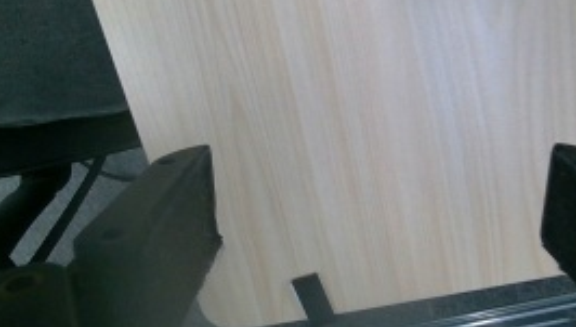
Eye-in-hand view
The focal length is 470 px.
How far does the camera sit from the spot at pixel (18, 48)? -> The depth is 40.1 centimetres.
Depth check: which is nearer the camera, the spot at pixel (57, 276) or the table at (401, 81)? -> The spot at pixel (57, 276) is closest.
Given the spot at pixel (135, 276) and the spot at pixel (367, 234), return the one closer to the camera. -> Pretty sure it's the spot at pixel (135, 276).
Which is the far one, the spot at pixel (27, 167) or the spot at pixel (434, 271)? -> The spot at pixel (27, 167).
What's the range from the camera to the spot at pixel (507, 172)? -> Somewhere near 30.8 centimetres.
